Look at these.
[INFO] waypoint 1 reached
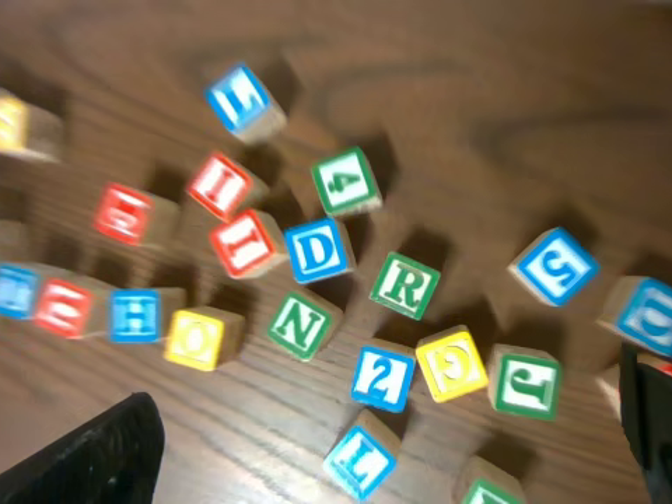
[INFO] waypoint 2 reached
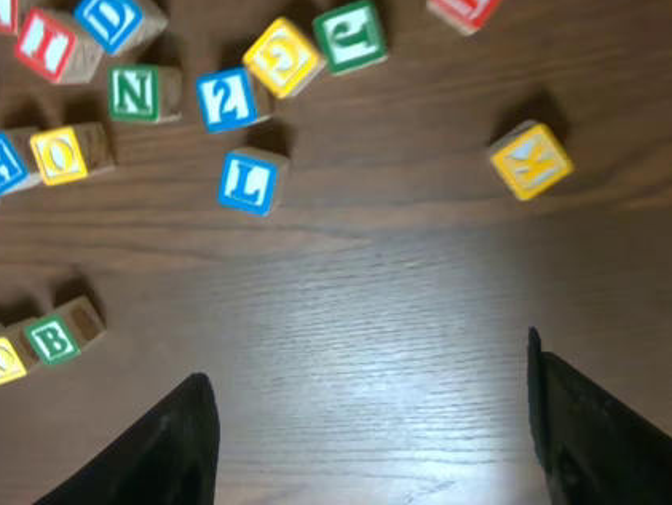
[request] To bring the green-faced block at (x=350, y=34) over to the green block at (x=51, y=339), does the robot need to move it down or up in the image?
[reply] Down
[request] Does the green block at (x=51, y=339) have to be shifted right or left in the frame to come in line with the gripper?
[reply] Right
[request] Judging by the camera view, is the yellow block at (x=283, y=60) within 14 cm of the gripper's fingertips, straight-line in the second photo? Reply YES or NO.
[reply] NO
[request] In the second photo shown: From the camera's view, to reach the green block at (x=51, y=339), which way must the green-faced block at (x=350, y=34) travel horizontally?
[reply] Left
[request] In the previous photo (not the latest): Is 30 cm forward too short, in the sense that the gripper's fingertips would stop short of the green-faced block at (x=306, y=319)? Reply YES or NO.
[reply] NO
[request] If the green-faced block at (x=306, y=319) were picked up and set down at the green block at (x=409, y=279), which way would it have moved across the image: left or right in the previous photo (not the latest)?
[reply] Right
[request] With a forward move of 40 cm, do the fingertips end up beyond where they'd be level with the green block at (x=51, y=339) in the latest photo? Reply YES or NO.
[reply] YES
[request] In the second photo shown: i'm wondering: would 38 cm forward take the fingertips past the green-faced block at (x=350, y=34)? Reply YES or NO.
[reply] YES
